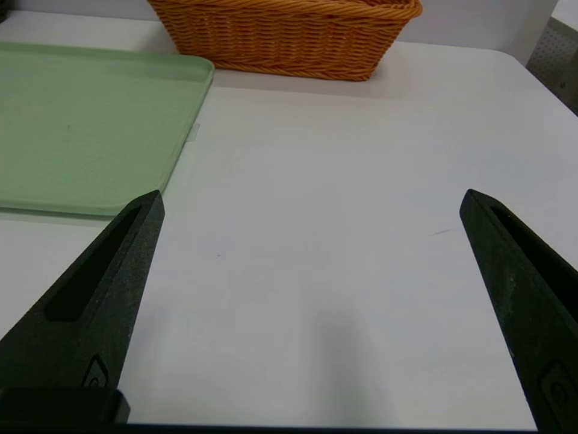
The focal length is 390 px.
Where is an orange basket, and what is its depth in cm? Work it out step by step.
Location: (304, 38)
Edge pixels: (173, 40), (394, 40)
Size in pixels = 394 − 173 = 221 px
Actual size ≈ 24.2 cm
Distance from the camera = focal length × actual size ÷ size in pixels = 390 × 24.2 ÷ 221 = 42.7 cm
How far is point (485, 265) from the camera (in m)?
0.103
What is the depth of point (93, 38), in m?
0.496
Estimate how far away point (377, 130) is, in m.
0.373
